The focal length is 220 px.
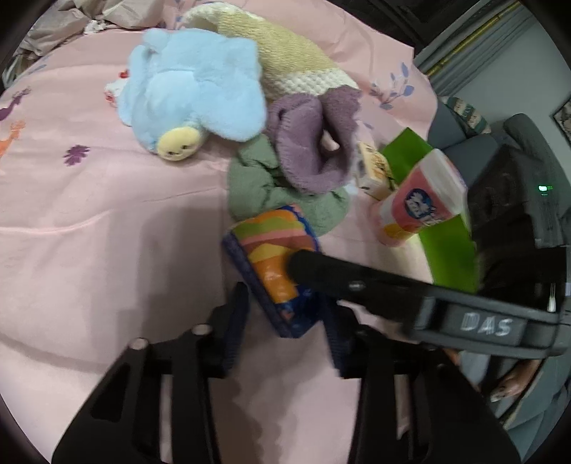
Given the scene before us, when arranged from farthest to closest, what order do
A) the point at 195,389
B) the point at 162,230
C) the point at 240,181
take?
the point at 240,181
the point at 162,230
the point at 195,389

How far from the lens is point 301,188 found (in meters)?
0.146

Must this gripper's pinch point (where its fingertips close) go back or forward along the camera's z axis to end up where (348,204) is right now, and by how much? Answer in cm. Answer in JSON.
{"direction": "forward", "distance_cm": 4.6}

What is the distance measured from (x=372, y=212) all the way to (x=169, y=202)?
192 millimetres

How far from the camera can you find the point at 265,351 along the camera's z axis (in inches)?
4.66

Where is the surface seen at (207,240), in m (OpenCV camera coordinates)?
(-0.048, 0.004, 0.130)

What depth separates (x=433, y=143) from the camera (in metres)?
0.694

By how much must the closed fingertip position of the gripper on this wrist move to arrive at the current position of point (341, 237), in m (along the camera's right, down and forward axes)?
(0.049, -0.032, 0.056)

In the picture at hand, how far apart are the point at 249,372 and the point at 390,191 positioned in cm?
22.7

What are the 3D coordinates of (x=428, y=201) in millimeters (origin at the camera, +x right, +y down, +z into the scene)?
(122, -28, 157)

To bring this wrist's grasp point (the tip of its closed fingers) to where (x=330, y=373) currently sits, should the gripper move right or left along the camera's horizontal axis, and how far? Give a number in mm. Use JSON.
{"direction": "right", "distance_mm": 33}

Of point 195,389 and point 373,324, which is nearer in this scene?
point 195,389

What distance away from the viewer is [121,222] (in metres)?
0.104

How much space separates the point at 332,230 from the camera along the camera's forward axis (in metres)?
0.185

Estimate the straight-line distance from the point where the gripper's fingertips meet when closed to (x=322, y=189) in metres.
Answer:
0.071

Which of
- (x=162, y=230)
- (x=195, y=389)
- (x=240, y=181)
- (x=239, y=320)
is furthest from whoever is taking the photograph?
(x=240, y=181)

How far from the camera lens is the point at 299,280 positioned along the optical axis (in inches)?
4.04

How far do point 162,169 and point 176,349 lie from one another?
12.0 centimetres

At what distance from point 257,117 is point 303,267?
92 millimetres

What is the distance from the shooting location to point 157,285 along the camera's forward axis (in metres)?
0.103

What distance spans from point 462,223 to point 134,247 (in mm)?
308

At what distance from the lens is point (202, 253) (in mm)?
125

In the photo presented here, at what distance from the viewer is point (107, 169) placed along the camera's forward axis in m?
0.109

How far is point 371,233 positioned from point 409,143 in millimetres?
162

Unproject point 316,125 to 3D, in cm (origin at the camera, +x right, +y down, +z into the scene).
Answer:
(2.3, -7.8, 14.3)

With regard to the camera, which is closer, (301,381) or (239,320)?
(239,320)

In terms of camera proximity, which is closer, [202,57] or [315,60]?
[202,57]
